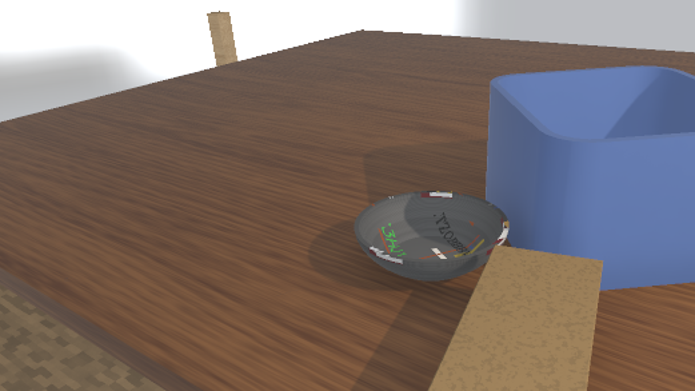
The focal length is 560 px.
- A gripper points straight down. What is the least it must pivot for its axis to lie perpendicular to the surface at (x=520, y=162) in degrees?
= 90
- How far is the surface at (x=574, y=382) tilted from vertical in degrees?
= 90
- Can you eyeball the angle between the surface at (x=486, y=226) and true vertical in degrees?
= 37
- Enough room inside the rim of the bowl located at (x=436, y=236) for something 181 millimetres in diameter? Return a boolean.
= False
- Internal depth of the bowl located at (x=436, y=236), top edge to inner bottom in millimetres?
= 32
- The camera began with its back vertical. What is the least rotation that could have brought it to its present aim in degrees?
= 24
